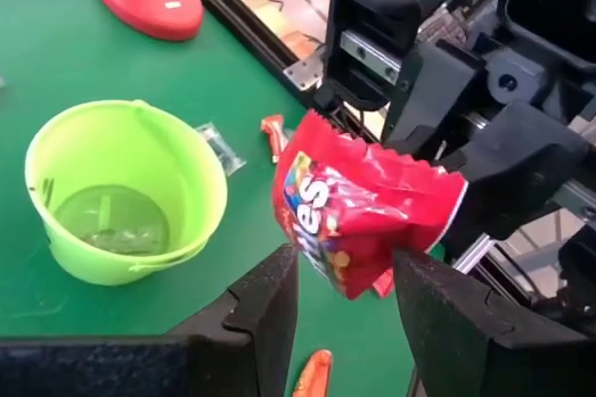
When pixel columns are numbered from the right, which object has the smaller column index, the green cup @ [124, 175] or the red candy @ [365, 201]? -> the red candy
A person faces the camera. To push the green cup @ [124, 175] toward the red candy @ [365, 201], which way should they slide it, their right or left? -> left
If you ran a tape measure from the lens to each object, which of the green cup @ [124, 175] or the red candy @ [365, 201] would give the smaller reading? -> the red candy
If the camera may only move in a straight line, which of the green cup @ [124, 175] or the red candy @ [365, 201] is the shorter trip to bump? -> the red candy
